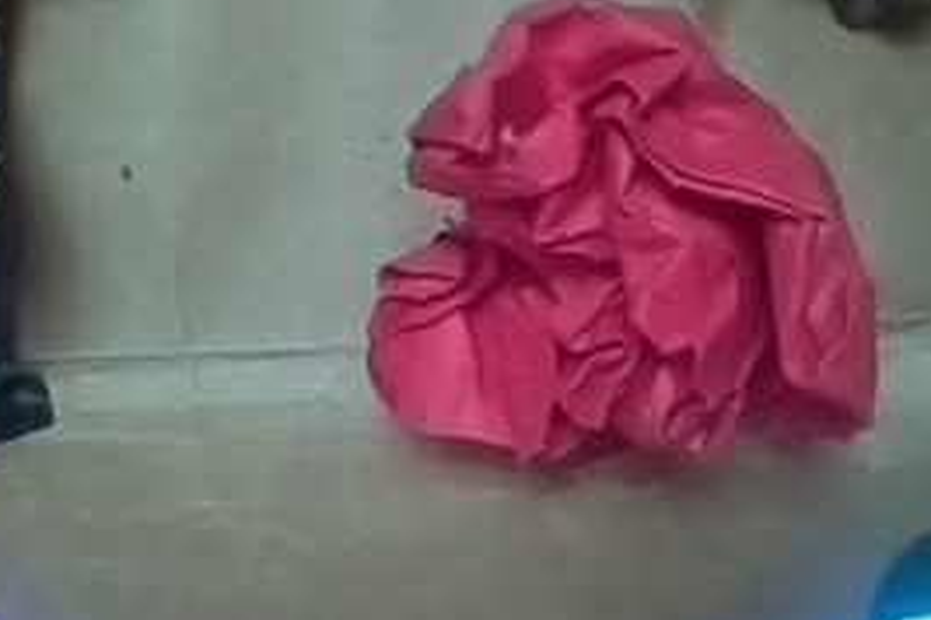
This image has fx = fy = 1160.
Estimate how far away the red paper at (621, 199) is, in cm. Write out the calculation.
Physical size ≈ 5.1 cm
Endpoints: (621, 8), (621, 443)
Size in pixels = 443 - 8 = 435 px
Depth = focal length × physical size / size in pixels = 1160 × 5.1 / 435 = 13.6 cm
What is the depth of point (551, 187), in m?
0.137
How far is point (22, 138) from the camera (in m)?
0.165
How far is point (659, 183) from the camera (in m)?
0.127
